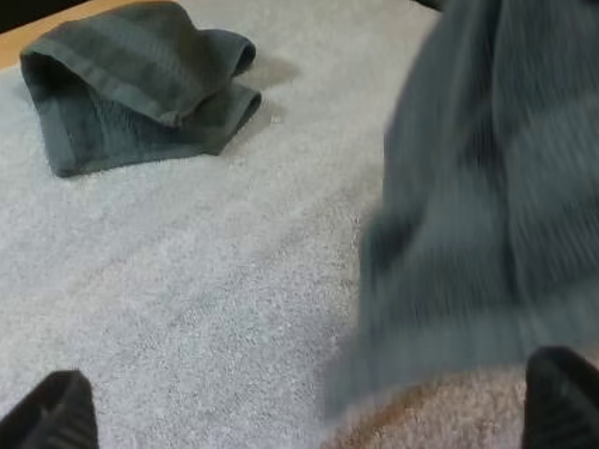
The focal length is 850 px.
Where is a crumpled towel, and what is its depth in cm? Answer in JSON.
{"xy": [141, 83], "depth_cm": 59.5}
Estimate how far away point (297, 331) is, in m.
0.48
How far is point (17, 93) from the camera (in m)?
0.66
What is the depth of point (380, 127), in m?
0.63
